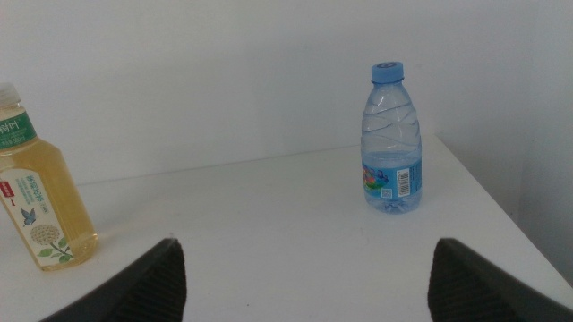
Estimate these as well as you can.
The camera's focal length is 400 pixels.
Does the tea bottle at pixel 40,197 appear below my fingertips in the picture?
no
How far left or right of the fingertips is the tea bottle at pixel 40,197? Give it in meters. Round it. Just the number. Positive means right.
-0.26
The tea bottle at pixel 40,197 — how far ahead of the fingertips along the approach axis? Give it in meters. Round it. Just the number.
0.28
